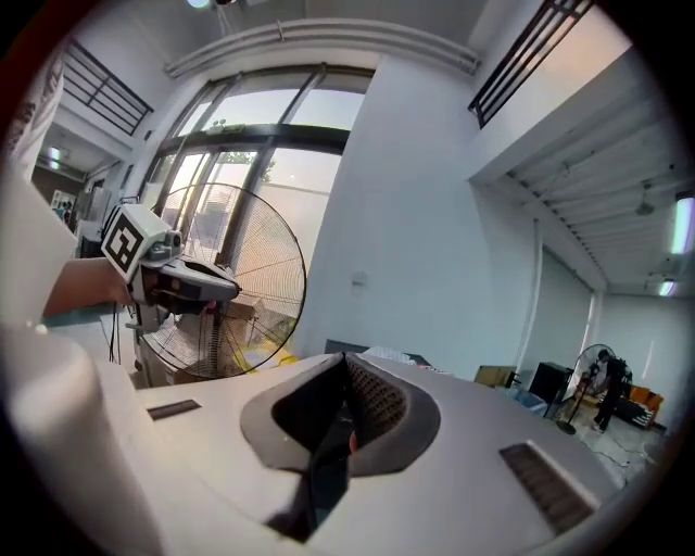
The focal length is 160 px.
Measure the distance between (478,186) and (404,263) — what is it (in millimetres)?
1142

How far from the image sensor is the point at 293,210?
1.557m

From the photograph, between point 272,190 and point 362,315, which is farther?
point 272,190

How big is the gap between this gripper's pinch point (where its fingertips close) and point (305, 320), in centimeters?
115.8

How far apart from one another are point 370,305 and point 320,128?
199.0cm

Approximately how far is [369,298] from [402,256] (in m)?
0.397

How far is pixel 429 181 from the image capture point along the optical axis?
1211 mm

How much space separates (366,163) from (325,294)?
112.6 cm

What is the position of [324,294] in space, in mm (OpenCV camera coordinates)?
(-172, 136, 1192)

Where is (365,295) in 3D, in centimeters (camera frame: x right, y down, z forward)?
(13.1, 14.4, 119.6)

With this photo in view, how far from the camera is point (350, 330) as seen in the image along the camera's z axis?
119.2 centimetres

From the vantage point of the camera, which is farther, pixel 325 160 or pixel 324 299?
pixel 325 160

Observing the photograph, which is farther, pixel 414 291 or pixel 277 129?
pixel 277 129

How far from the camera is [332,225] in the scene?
119.6 centimetres

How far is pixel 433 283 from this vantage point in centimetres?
120.1

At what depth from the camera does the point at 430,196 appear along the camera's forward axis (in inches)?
47.61

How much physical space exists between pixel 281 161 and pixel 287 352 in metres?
1.992

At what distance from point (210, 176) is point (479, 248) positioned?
3.128m

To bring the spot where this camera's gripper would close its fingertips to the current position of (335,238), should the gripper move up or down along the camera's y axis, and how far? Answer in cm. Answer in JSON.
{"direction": "up", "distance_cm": 33.5}

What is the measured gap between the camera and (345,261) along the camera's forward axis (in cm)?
119.7

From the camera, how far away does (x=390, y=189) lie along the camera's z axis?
3.952 ft

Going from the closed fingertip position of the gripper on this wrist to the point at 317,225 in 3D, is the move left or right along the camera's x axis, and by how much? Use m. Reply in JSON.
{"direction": "left", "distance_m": 0.286}

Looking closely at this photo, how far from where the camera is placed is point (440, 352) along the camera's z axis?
1.193m

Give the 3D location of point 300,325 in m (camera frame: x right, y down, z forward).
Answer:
(-0.358, 0.370, 1.187)

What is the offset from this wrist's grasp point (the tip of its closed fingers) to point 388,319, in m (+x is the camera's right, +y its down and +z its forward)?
(0.313, 0.275, 1.087)
